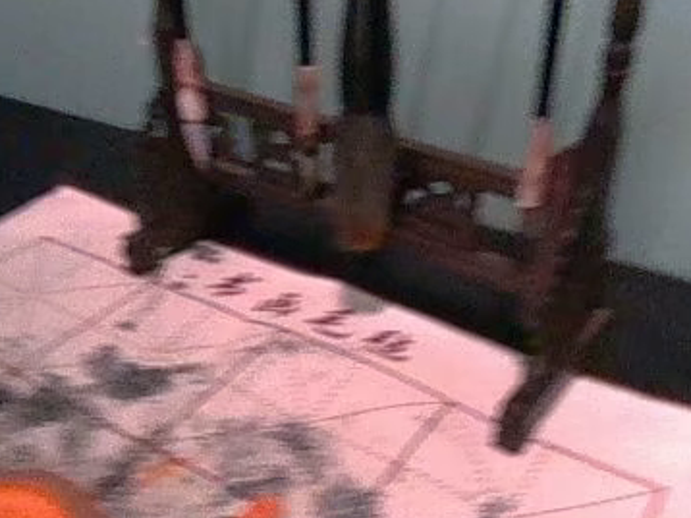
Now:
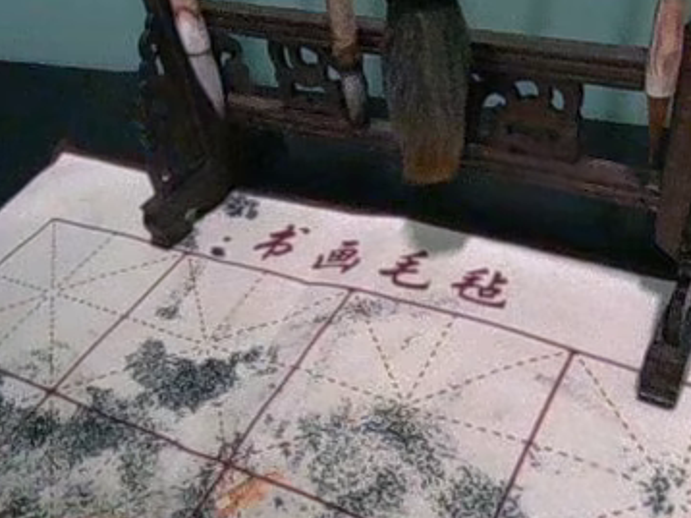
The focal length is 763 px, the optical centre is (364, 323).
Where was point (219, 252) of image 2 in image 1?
[179, 285]
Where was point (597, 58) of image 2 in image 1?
[490, 173]
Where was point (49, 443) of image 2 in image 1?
[4, 411]
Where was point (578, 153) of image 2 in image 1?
[475, 245]
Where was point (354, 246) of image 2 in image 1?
[292, 297]
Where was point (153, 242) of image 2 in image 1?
[125, 269]
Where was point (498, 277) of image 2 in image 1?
[402, 338]
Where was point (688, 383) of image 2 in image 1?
[530, 437]
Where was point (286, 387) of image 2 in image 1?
[213, 396]
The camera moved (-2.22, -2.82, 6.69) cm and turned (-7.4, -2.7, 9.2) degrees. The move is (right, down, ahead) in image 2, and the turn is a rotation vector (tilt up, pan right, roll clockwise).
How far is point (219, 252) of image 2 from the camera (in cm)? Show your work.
Same point in image 1: (179, 285)
Lens distortion: small
Without the rotation = (179, 285) rotated by (7.4, 2.7, -9.2) degrees = (203, 214)
Disparity in y = 214 − 252 = -38 px
Pixels from centre = 214 − 323 = -109 px
Depth = (focal length × move down − pixels from centre × move ahead) ÷ disparity = (763 × (-2.82) − (-109) × 6.69) ÷ (-38) = (-2151.66 − (-729.21)) ÷ (-38) = -1422.45 ÷ (-38) = 37.4 cm
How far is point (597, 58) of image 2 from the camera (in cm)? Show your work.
Same point in image 1: (490, 173)
Lens distortion: small
Without the rotation = (490, 173) rotated by (7.4, 2.7, -9.2) degrees = (497, 44)
Disparity in x = 497 − 597 = -100 px
Pixels from centre = 497 − 364 = 133 px
Depth = (focal length × move right − pixels from centre × move ahead) ÷ disparity = (763 × (-2.22) − 133 × 6.69) ÷ (-100) = (-1693.86 − 889.77) ÷ (-100) = -2583.63 ÷ (-100) = 25.8 cm
